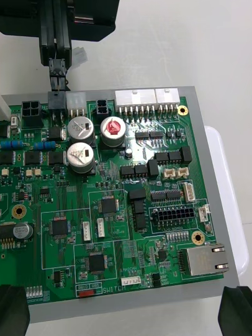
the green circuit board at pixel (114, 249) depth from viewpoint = 158 millimeters.
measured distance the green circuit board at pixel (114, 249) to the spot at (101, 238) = 11 millimeters.
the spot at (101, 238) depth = 159 millimeters.
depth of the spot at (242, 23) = 459 millimeters.
